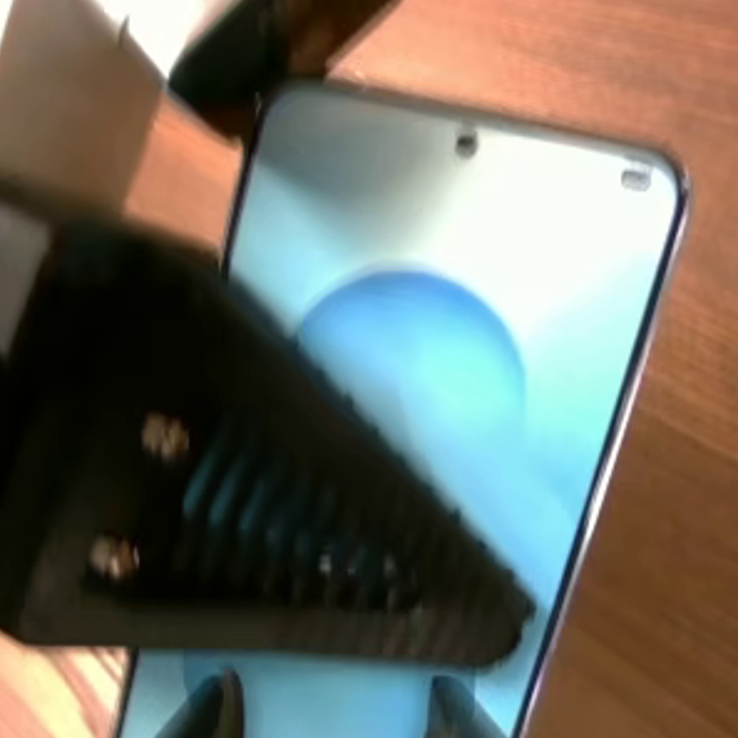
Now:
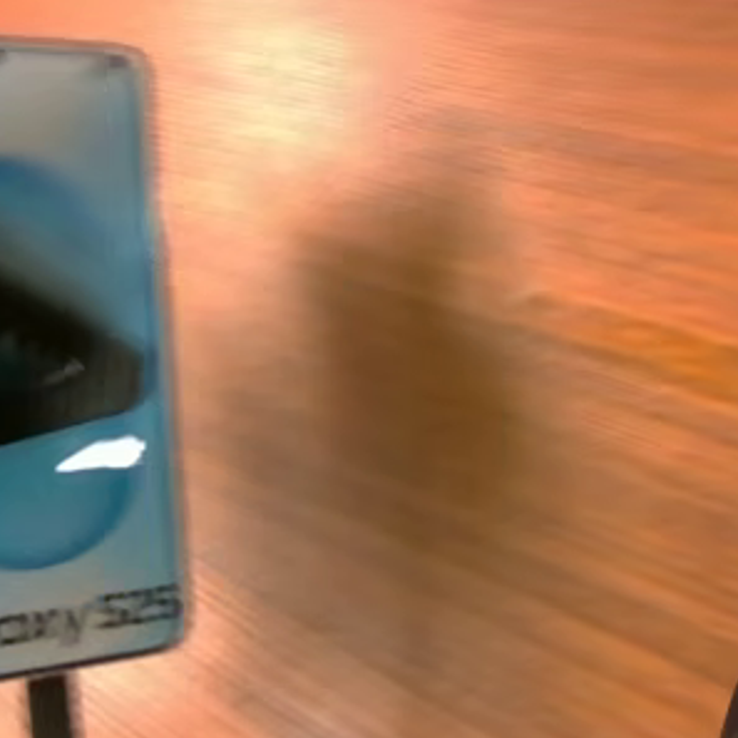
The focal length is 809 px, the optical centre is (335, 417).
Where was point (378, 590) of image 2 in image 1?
[605, 712]
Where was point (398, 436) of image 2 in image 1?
[659, 570]
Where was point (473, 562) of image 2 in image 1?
[714, 710]
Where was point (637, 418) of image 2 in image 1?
out of view
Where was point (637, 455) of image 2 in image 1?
out of view
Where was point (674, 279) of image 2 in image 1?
out of view
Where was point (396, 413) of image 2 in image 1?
[661, 548]
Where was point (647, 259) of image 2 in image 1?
out of view
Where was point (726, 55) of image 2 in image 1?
out of view
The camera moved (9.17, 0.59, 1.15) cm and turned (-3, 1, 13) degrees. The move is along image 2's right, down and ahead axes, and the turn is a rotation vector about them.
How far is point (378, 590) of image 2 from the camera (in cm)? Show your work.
Match in image 1: (605, 712)
Lens distortion: small
Corrected for the turn = (605, 712) rotated by (3, -1, -13) degrees = (639, 599)
Shift in x = 639 − 378 = 261 px
Pixels from centre = 639 − 335 = 304 px
Depth = (focal length × move right − pixels from centre × move ahead) / shift = (809 × 9.17 − 304 × 1.15) / 261 = (7418.53 − 349.6) / 261 = 7068.93 / 261 = 27.1 cm
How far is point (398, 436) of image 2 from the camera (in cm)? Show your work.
Match in image 1: (659, 570)
Lens distortion: small
Corrected for the turn = (659, 570) rotated by (3, -1, -13) degrees = (662, 452)
Shift in x = 662 − 398 = 264 px
Pixels from centre = 662 − 335 = 327 px
Depth = (focal length × move right − pixels from centre × move ahead) / shift = (809 × 9.17 − 327 × 1.15) / 264 = (7418.53 − 376.05) / 264 = 7042.48 / 264 = 26.7 cm
